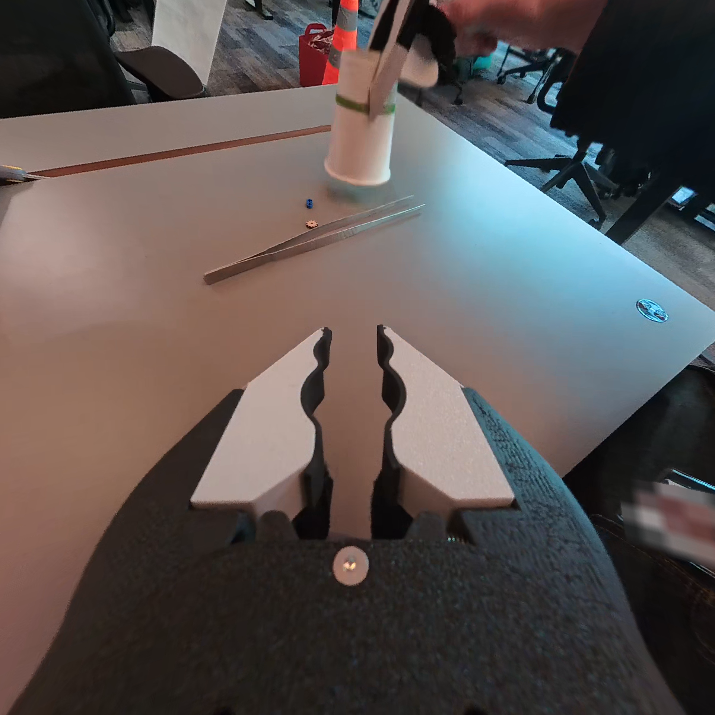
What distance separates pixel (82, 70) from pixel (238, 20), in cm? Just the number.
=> 361
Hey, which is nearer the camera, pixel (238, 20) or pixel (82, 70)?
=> pixel (82, 70)
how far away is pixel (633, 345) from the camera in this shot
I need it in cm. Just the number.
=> 32
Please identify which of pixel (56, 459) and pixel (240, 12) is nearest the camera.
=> pixel (56, 459)
